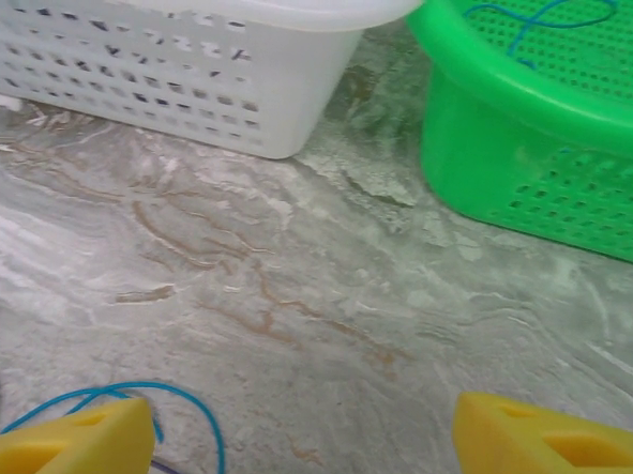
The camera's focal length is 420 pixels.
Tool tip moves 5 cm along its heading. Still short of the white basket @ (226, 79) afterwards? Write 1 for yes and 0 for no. 1
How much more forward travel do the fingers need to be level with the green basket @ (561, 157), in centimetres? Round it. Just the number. 7
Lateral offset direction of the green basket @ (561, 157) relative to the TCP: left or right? right
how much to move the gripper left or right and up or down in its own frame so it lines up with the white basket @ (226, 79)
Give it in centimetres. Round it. left: 3, then up: 7
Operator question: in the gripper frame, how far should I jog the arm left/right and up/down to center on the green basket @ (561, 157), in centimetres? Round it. right: 9, then up: 4
